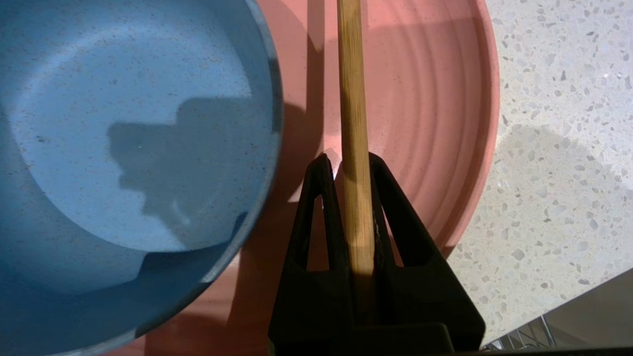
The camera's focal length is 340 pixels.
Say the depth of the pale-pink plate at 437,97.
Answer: 0.133 m, roughly.
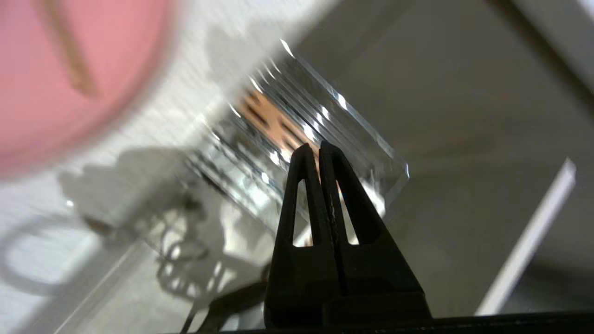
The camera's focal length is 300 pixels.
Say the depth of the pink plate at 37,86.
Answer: 0.154 m, roughly.
